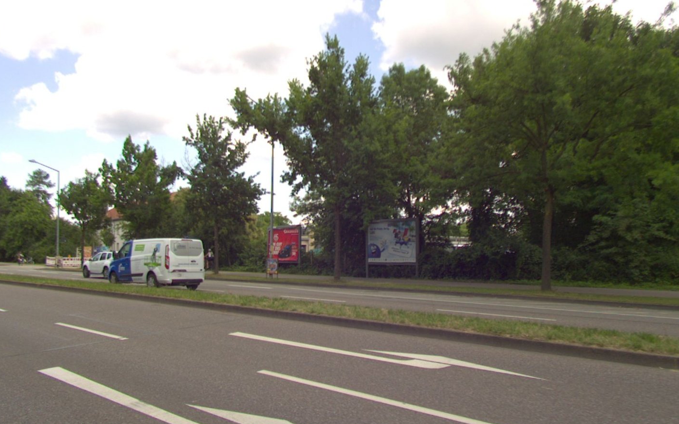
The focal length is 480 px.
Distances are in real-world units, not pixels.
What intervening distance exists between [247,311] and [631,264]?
18.9m

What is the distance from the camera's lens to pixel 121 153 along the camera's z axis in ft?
122

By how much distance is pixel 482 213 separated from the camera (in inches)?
1126

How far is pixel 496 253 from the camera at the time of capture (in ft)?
81.8

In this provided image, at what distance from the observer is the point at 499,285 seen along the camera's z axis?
74.0ft

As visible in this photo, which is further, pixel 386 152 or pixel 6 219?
pixel 6 219

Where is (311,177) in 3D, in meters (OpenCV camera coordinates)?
(-1.64, -1.89, 27.17)

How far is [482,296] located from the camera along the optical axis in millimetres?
18094

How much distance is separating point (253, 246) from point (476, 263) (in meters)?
21.2

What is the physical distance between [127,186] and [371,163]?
22.4 meters

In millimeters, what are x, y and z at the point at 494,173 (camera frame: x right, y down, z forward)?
(6434, -1528, 20534)

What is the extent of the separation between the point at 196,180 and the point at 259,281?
837 cm

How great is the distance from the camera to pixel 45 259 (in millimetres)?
57968

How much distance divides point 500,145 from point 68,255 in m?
65.8

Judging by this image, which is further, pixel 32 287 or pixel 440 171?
pixel 440 171

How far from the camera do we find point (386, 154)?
20651 millimetres

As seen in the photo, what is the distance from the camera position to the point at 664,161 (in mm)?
15501

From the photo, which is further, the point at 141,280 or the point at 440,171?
the point at 440,171

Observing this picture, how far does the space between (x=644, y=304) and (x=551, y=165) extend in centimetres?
592

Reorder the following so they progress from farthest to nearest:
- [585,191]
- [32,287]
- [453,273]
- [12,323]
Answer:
[453,273]
[585,191]
[32,287]
[12,323]

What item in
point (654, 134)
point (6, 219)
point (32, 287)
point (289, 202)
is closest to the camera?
point (32, 287)

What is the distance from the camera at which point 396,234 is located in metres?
30.2

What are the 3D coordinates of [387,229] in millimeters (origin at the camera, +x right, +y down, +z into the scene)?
(3006, 1060, 30603)
